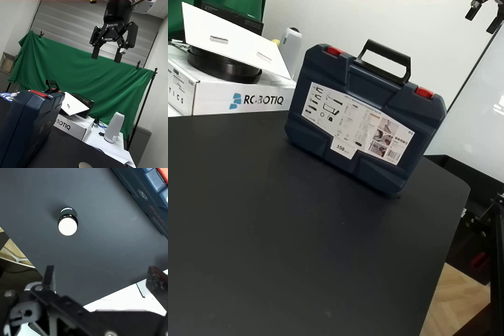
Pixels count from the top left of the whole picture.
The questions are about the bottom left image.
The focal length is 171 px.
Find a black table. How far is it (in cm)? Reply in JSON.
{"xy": [106, 257], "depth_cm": 68.5}
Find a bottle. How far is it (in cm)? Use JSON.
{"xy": [68, 213], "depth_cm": 52.2}
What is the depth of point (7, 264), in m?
1.607
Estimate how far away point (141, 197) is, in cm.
46.3
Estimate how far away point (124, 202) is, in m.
0.584
